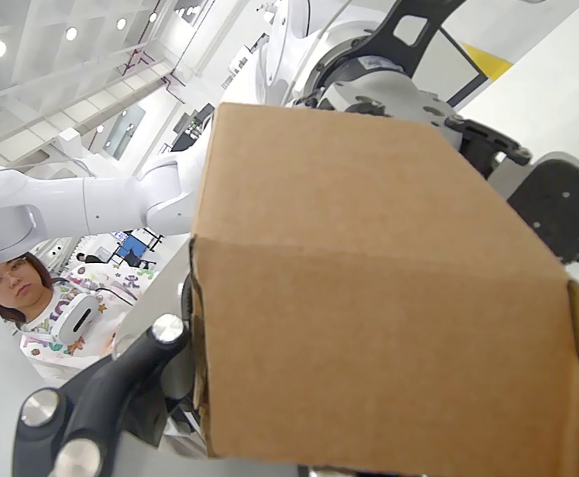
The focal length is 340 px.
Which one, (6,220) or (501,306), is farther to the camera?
(6,220)

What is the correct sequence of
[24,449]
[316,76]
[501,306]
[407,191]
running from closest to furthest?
1. [24,449]
2. [501,306]
3. [407,191]
4. [316,76]

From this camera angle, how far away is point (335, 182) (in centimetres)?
9.5

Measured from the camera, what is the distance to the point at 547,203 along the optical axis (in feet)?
0.54

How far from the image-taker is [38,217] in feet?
1.39

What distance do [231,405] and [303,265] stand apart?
30mm

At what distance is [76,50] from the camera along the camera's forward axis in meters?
4.88

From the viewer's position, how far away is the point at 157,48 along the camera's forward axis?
6.10 m

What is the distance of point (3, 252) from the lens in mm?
417

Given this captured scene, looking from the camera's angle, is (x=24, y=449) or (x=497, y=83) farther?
(x=497, y=83)

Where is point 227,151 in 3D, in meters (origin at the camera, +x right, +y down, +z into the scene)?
(-0.018, -0.027, 0.098)

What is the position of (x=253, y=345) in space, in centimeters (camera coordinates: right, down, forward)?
(-0.7, 2.0, 6.4)

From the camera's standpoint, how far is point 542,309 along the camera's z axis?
73 mm

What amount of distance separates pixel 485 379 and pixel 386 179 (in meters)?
0.05

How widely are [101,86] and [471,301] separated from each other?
23.764 feet

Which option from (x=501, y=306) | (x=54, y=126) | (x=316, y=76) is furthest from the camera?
(x=54, y=126)

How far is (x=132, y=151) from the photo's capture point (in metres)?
5.75

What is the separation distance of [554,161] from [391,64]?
0.11 meters

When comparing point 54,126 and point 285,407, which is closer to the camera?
point 285,407

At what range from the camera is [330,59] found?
0.735ft

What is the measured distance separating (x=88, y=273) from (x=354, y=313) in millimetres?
1088

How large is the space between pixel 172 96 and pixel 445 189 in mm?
6603

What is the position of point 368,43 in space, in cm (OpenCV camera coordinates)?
(4.9, -12.3, 21.6)
